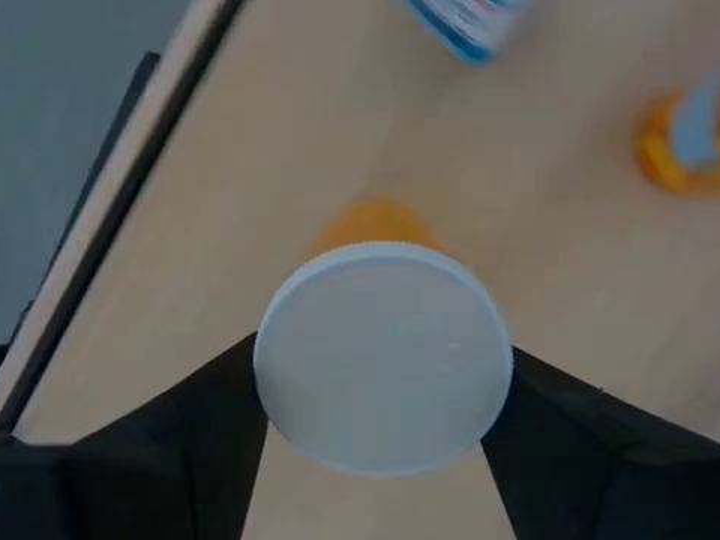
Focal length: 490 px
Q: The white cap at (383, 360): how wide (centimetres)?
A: Around 4.3 cm
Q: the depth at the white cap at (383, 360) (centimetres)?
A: Around 8.0 cm
